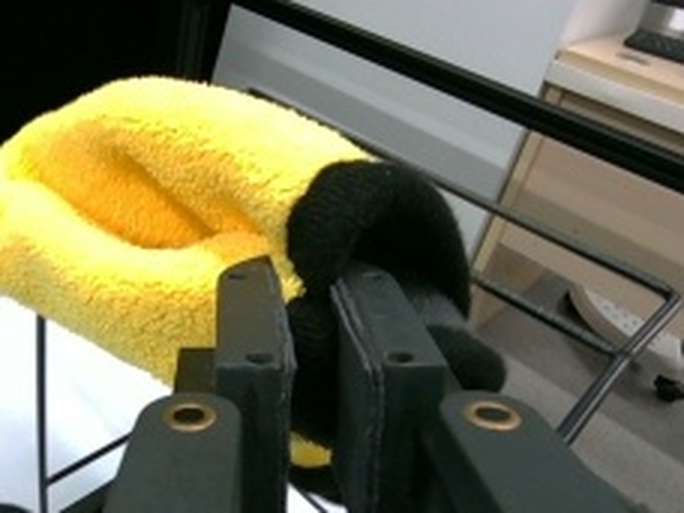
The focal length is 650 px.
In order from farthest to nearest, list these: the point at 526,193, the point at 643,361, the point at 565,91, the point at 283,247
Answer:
the point at 643,361 > the point at 526,193 > the point at 565,91 > the point at 283,247

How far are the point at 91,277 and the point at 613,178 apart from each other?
132.8 cm

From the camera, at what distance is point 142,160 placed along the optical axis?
0.147 metres

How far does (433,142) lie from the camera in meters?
1.503

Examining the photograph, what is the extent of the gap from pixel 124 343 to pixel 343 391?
0.068m

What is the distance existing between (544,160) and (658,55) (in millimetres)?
283

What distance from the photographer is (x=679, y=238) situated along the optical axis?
4.231 feet

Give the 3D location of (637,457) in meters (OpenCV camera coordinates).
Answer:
(0.628, 0.435, 1.504)

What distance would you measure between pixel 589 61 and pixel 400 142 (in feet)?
1.423

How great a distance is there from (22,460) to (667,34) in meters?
1.609

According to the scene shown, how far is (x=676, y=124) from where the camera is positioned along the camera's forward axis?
119.9 centimetres

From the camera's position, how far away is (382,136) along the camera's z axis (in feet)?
5.211

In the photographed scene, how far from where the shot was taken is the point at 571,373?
171.4cm

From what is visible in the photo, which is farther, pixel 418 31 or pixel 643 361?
pixel 643 361

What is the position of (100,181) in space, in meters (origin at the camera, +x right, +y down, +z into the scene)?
(-0.059, -0.019, 0.154)

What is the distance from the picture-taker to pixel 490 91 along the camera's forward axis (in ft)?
3.443

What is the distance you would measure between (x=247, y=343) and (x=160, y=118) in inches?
3.25

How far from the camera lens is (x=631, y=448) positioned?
1524mm

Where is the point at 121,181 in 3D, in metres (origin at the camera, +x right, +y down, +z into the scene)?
(-0.054, -0.018, 0.153)

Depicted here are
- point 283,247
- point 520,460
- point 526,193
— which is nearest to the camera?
point 520,460

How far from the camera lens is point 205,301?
0.120 metres

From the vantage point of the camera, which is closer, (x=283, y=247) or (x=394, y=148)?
(x=283, y=247)

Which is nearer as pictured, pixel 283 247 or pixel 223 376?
pixel 223 376
